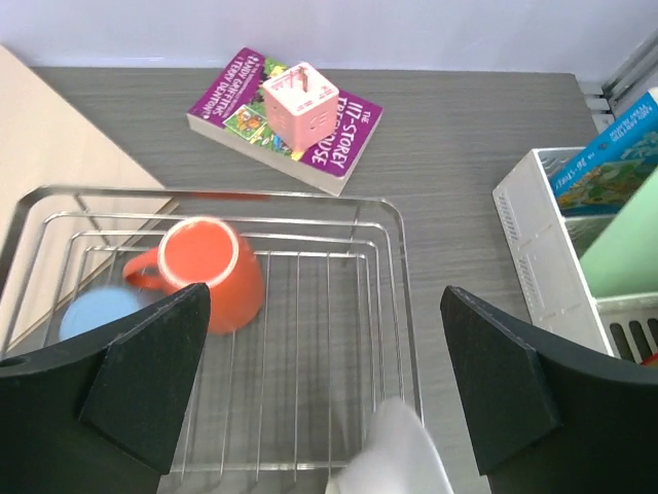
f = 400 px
The spot at column 37, row 417 has a depth from the camera of 6 cm.
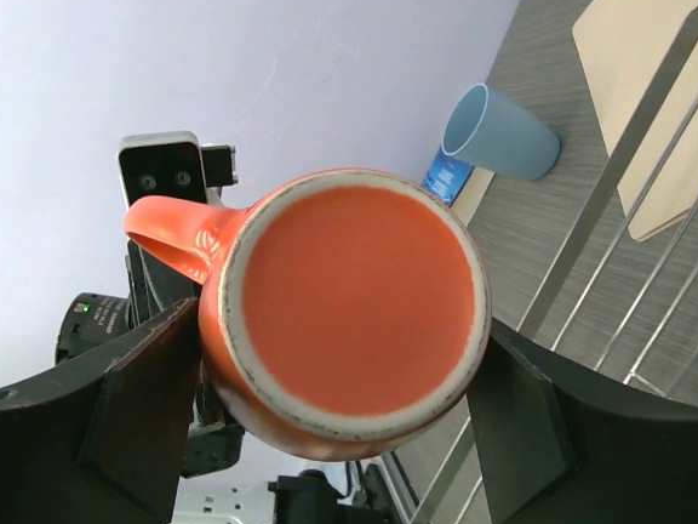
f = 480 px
The spot at column 318, row 354 has a depth from the camera of 9 cm.
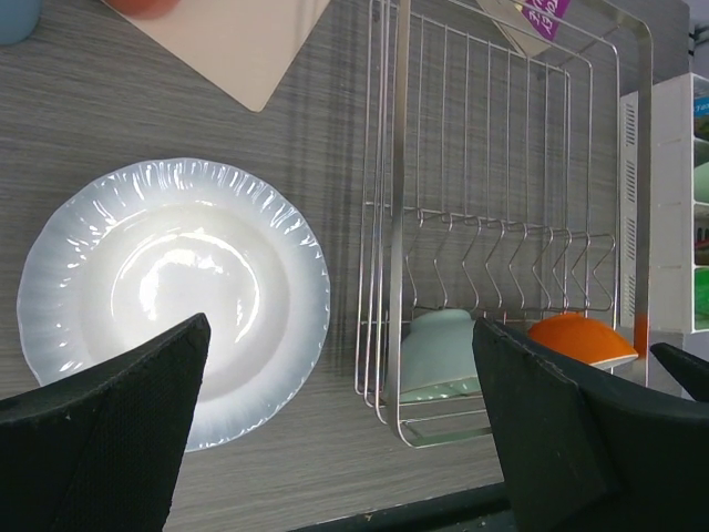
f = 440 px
The spot at column 126, row 405 has a depth from the camera of 9 cm.
